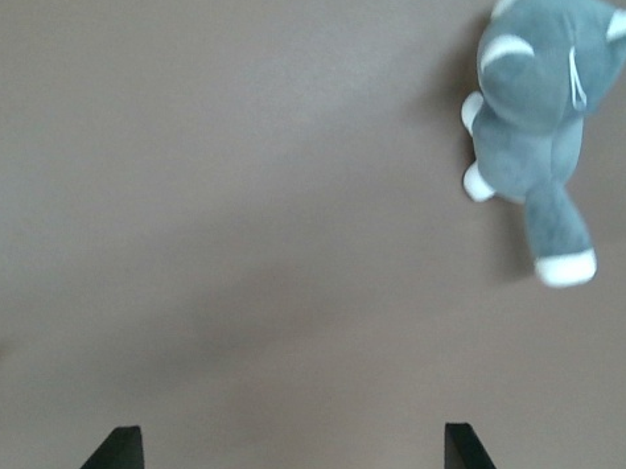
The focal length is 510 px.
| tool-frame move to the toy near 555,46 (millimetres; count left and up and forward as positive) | (-189, 186, 250) |
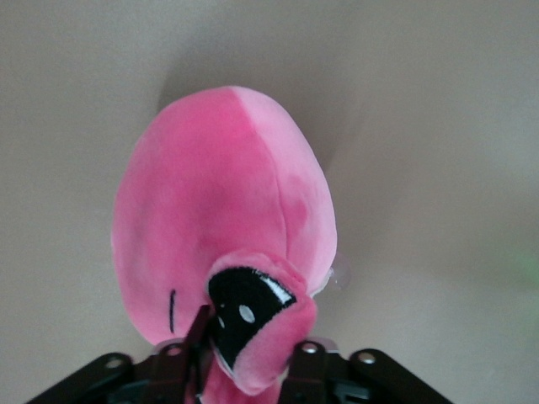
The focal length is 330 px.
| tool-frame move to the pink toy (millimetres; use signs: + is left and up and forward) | (14, 48, 8) |
